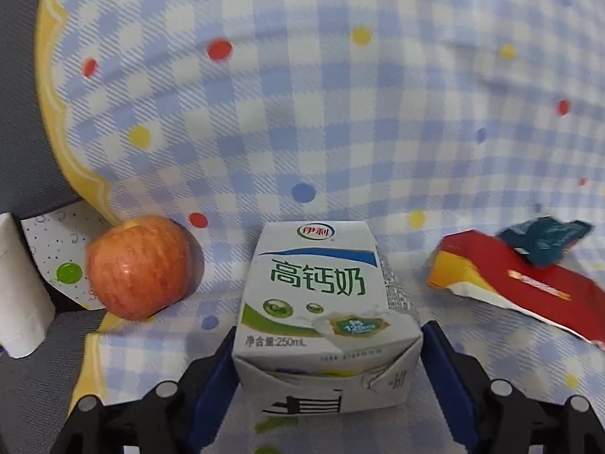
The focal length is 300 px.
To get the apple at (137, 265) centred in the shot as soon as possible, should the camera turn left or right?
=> left
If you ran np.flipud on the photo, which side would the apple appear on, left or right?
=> left
